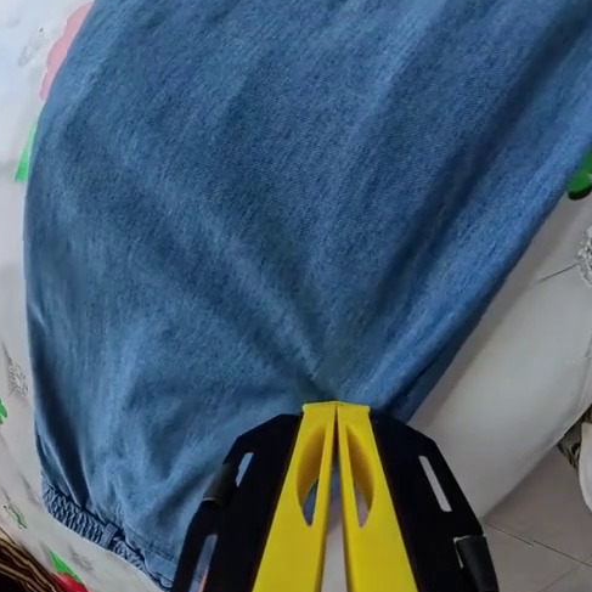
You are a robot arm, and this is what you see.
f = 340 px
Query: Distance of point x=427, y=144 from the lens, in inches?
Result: 5.0
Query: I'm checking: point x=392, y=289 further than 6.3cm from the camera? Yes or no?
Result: Yes.
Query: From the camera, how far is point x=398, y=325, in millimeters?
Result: 150
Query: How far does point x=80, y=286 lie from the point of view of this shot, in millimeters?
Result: 181
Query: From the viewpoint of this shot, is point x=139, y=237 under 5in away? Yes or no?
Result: No.
